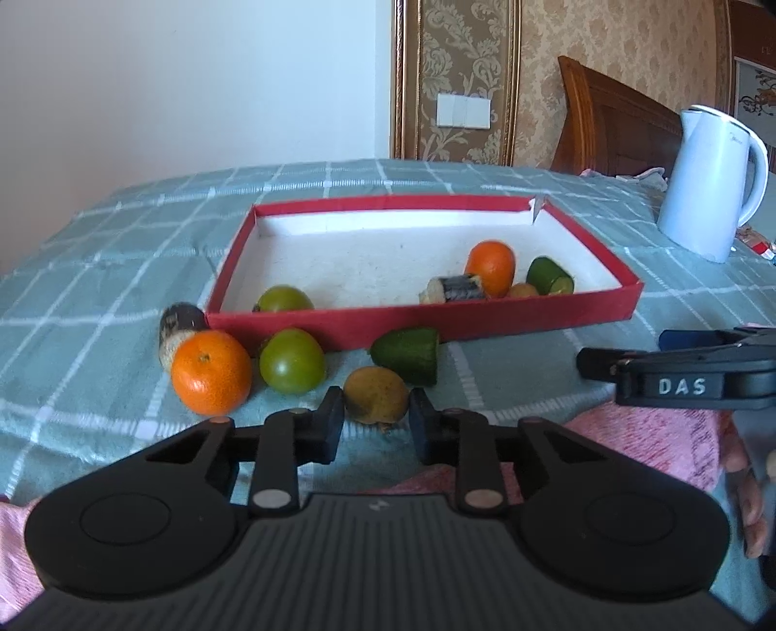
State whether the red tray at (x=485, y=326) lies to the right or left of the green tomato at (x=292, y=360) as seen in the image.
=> right
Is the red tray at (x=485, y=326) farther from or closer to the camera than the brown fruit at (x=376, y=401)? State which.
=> farther
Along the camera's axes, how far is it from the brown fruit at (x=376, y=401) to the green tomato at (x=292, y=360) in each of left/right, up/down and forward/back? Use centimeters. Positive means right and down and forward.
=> -4.0, -1.3, 2.4
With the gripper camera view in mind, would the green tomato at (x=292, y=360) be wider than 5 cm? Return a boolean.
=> false
